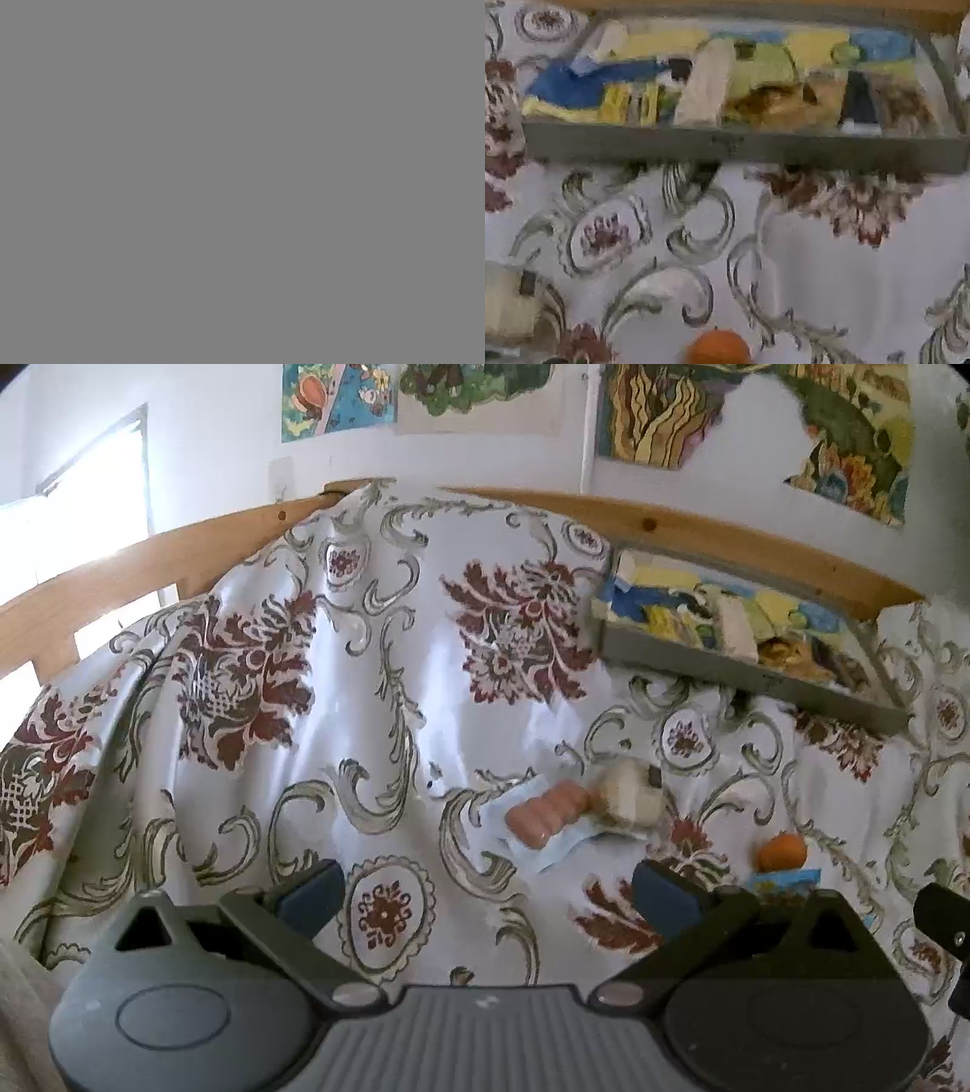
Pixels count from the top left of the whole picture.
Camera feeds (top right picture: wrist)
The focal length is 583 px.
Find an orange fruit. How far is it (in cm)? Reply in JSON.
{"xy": [719, 355], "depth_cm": 32.4}
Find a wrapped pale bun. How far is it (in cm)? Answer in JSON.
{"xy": [501, 302], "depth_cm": 32.5}
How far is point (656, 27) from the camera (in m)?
0.62
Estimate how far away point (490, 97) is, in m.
0.46
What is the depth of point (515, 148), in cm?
45.8
